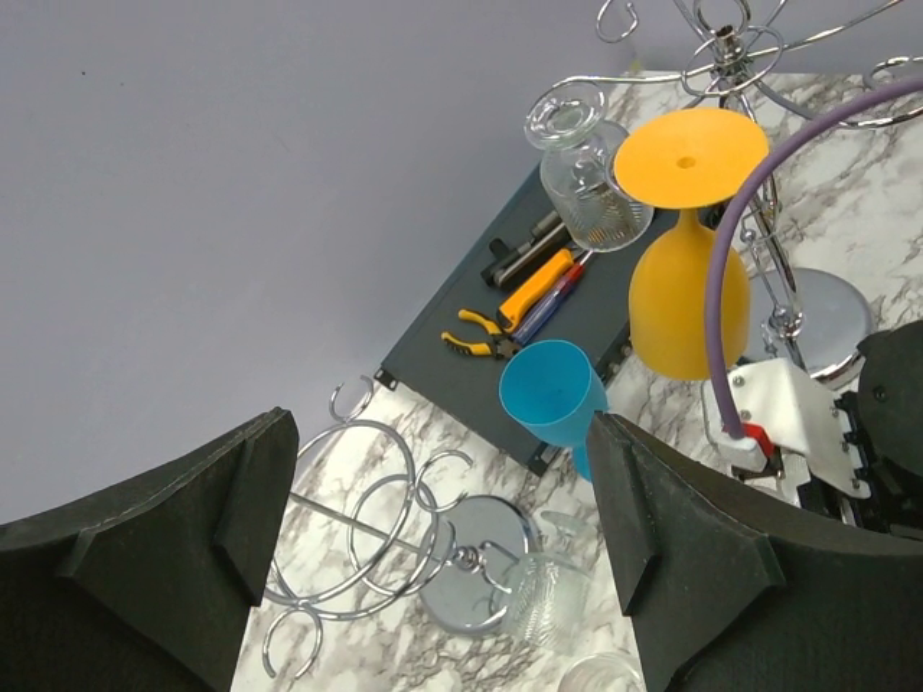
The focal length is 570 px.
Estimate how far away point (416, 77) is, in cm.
70.9
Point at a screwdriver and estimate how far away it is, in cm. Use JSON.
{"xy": [555, 296], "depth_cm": 67.3}
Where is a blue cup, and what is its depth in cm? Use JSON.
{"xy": [553, 392], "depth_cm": 54.6}
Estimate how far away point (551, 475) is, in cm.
62.2
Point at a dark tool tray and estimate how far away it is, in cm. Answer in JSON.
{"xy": [459, 382], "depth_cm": 70.1}
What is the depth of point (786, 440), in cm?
26.0
